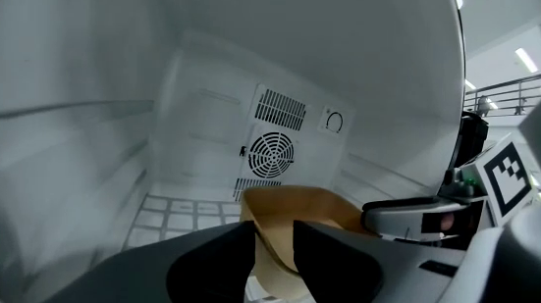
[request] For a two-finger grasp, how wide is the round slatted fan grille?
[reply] 7.6 cm, roughly.
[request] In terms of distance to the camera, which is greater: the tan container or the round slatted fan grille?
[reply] The round slatted fan grille is deeper.
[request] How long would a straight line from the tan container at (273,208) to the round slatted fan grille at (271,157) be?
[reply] Roughly 9.3 cm.
